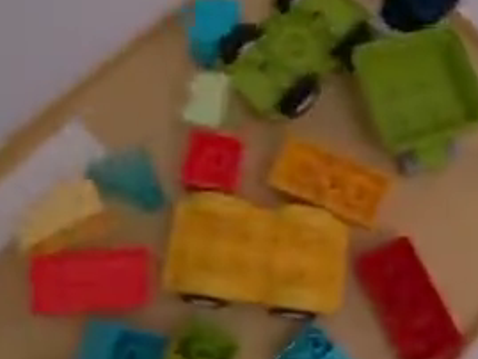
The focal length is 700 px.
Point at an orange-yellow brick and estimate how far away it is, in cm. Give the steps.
Pixel: (333, 180)
Edge pixels: (274, 158), (380, 203)
Apparent span = sqrt((380 - 274)^2 + (203 - 158)^2) = 115 px
Physical span ≈ 6.5 cm
Distance from the camera = focal length * physical span / apparent span = 700 * 6.5 / 115 = 39.6 cm
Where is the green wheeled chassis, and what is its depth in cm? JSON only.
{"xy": [297, 50], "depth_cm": 41.7}
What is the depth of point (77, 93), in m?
0.423
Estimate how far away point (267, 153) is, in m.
0.418
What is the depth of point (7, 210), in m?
0.396
